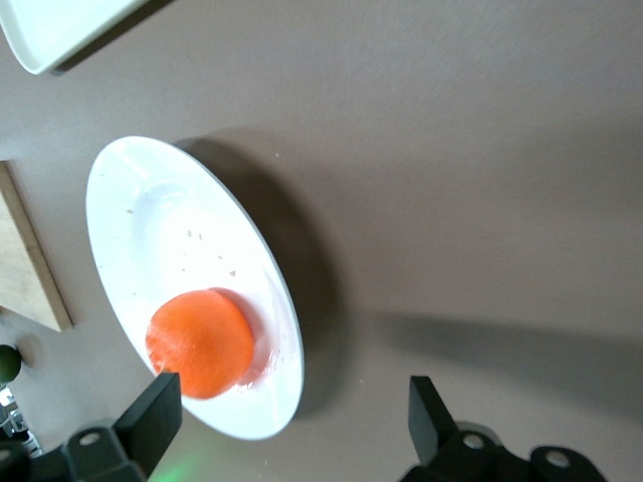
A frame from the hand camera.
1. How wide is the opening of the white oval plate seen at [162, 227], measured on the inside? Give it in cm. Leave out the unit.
21.2
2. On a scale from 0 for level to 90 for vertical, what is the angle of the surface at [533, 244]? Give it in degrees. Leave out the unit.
0
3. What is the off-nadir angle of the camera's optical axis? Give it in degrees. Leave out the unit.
42
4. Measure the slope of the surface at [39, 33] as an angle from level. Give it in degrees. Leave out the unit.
2
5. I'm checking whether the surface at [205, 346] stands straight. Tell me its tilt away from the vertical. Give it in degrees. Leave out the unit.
19
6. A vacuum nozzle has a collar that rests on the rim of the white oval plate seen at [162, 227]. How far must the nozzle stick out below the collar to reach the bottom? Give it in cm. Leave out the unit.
3.0
